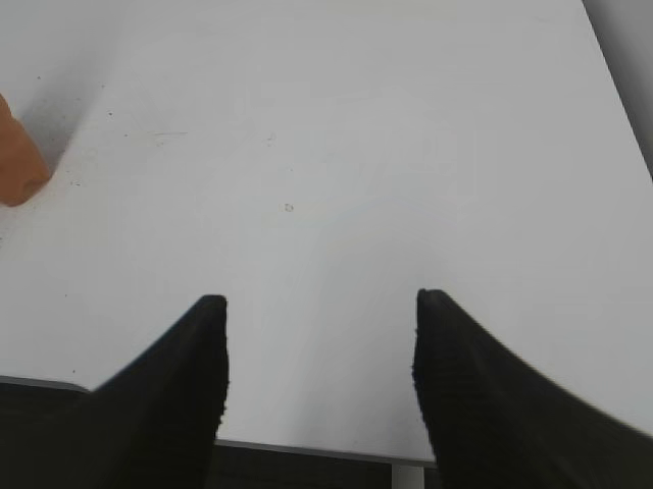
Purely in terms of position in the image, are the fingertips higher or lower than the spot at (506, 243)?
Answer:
In the image, the fingertips appear lower than the spot at (506, 243).
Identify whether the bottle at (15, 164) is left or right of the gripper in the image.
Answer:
Left!
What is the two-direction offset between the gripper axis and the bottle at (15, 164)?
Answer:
You'd move 22.2 centimeters to the left and 3.9 centimeters down.
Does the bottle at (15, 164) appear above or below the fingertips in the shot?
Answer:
In the shot, the bottle at (15, 164) is above the fingertips.
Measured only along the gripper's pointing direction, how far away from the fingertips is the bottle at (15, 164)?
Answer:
About 26.5 centimeters along the axis.
